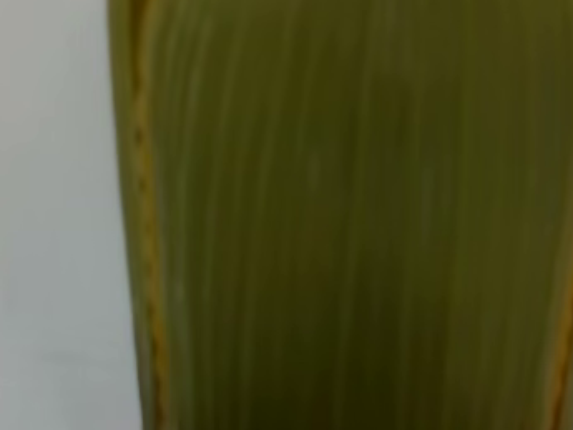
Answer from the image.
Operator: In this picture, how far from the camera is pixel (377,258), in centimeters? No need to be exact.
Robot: 8 cm
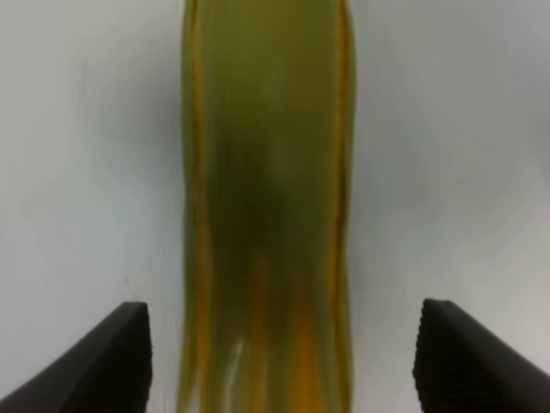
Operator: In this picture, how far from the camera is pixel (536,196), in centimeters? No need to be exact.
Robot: 17 cm
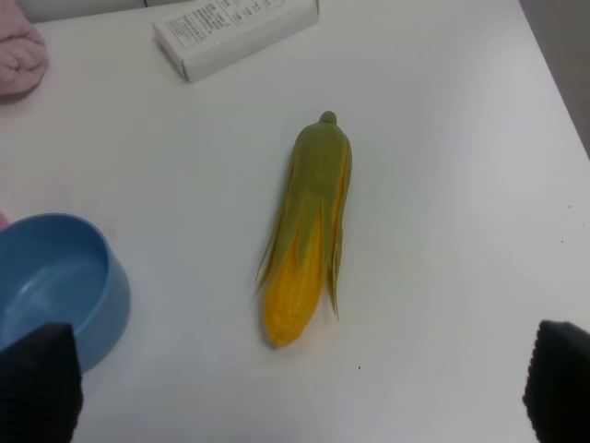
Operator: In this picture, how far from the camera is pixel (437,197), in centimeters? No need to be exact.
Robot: 45 cm
